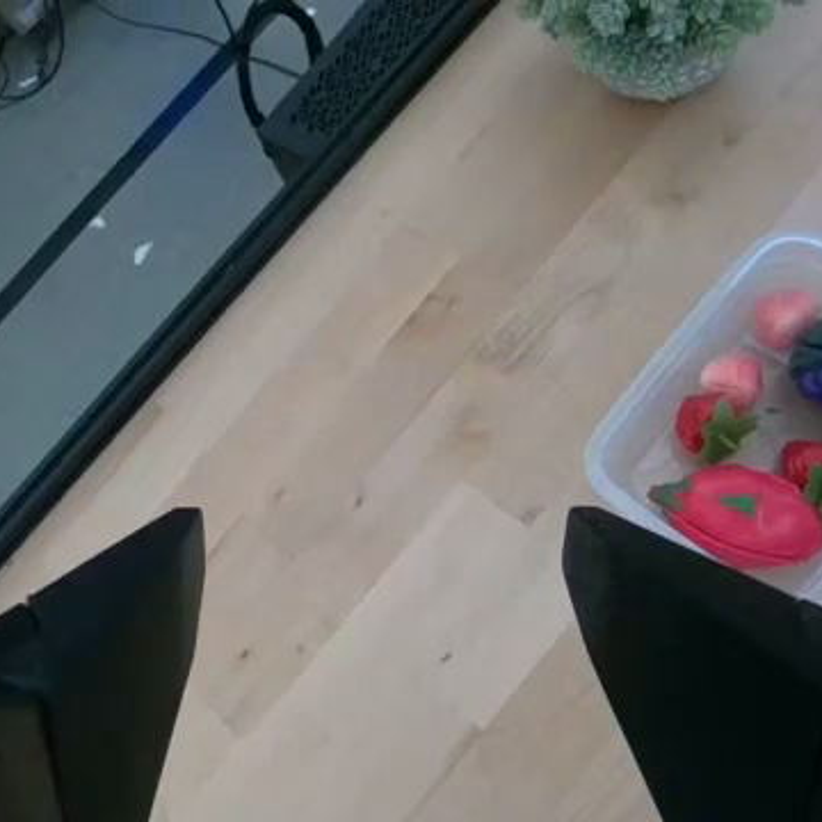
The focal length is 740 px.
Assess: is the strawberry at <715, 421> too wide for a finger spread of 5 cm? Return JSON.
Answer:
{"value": false}
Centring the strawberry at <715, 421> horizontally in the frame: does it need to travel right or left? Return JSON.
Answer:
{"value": "left"}
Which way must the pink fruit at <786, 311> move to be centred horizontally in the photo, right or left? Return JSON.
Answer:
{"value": "left"}
